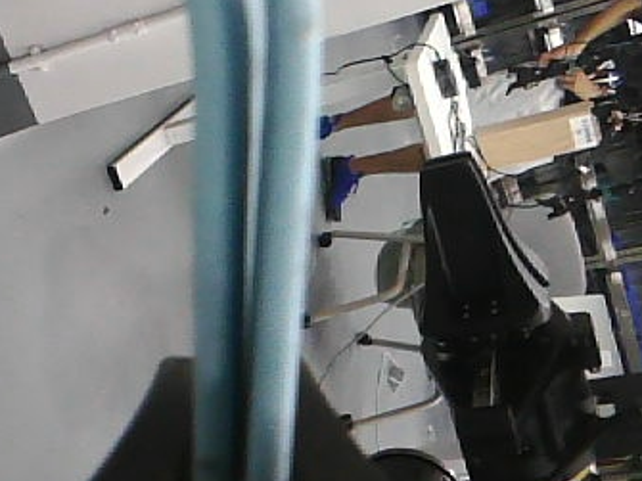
| distance camera to the handles at (250,110) (feet) | 0.3 |
| camera-nearest of the spot at pixel (43,198) and the spot at pixel (587,96) | spot at pixel (43,198) |
| measured distance the handles at (250,110) to the spot at pixel (179,0) (feet) | 4.7 |
| closer to viewer the spot at pixel (179,0) vs the spot at pixel (64,330) | spot at pixel (179,0) |
| the spot at pixel (332,412) distance to camera (feet) | 0.4 |
| the spot at pixel (77,267) depth (feet) | 6.1 |
| the spot at pixel (85,288) camera depth (feet) | 6.2 |
